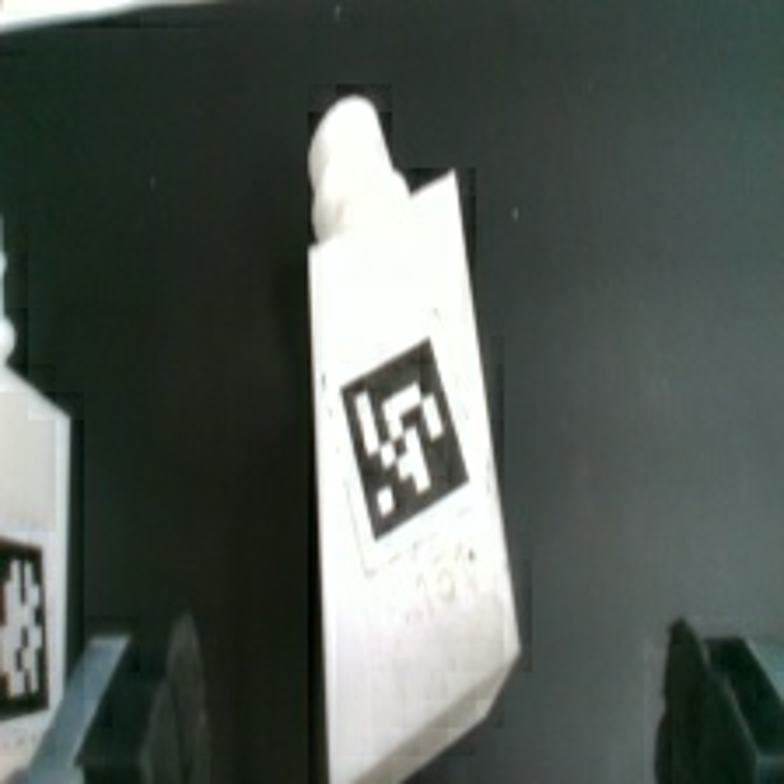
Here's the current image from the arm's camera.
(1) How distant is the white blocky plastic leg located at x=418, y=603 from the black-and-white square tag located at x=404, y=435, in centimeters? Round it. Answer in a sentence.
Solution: I get 2 centimetres.
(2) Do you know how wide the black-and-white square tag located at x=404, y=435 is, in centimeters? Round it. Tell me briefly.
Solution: Probably around 2 centimetres.
